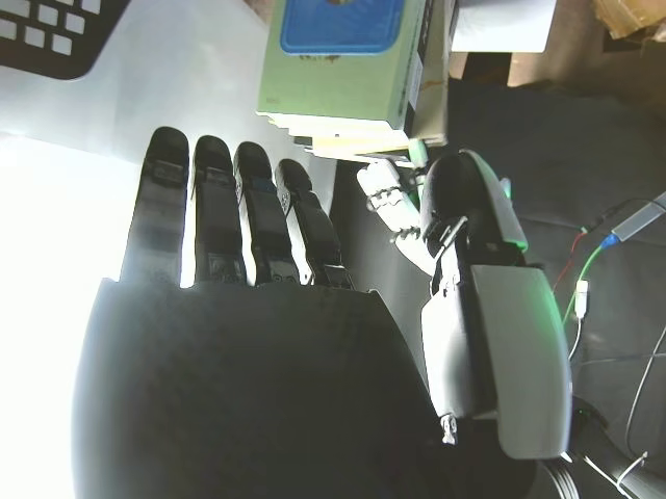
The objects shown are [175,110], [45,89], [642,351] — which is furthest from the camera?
[642,351]

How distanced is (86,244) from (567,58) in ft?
5.315

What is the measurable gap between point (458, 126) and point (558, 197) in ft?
0.905

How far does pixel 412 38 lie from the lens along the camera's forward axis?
31.9cm

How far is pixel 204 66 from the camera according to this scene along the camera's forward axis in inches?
18.06

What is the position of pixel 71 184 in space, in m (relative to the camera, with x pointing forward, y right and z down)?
(0.355, -0.294, -0.094)

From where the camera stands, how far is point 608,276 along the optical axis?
0.695m

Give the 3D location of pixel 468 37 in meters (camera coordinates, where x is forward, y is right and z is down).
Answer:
(0.563, 0.237, -0.408)

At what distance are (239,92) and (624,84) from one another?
128.4cm

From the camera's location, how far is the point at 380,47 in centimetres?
31.2

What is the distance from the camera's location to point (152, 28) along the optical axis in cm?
38.5

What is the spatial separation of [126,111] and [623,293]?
96.3 cm

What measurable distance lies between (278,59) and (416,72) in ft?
0.508

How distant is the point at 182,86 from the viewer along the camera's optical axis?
0.440 m

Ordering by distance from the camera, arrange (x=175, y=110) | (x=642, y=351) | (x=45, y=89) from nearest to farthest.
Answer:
1. (x=45, y=89)
2. (x=175, y=110)
3. (x=642, y=351)

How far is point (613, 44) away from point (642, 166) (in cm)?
66.6

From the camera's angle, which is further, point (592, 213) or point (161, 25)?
point (592, 213)

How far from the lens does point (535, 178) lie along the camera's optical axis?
2.374 ft

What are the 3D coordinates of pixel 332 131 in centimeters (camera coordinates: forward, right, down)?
(38.1, -0.3, -15.8)

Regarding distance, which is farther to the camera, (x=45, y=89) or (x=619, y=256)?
(x=619, y=256)

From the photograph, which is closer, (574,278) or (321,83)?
(321,83)

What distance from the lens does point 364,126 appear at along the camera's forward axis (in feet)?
1.108

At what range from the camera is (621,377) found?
68.8 cm
